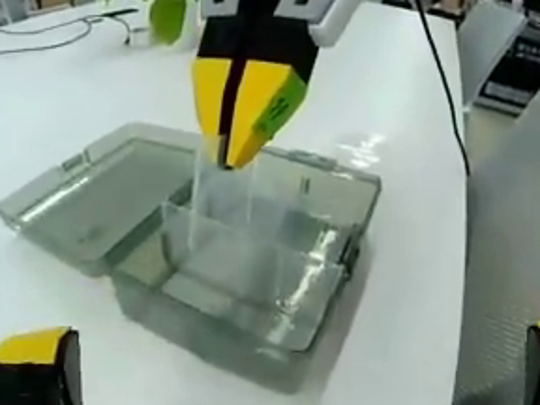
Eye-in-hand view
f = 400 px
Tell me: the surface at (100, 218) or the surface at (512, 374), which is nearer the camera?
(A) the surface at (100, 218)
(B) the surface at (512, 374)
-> (B)
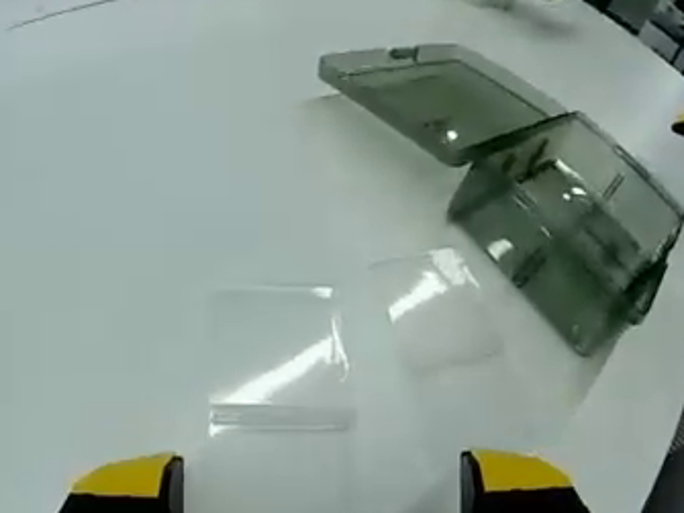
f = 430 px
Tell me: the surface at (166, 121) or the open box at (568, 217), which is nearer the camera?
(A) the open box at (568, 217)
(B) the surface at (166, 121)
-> (B)
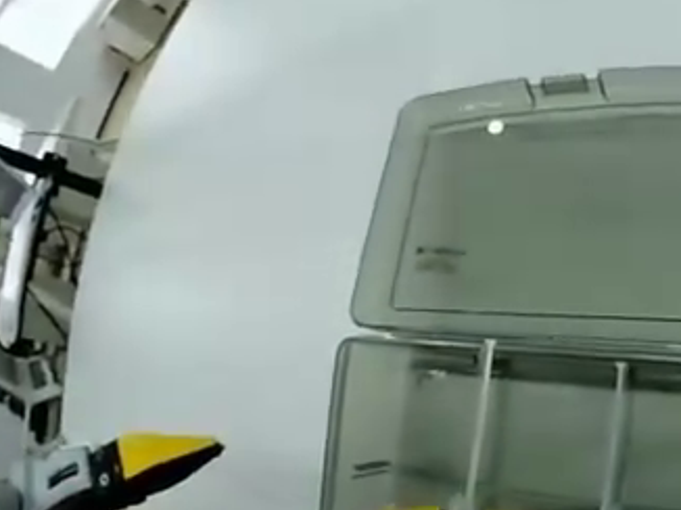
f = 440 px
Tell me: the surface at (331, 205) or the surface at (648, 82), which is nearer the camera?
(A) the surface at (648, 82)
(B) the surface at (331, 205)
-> (A)
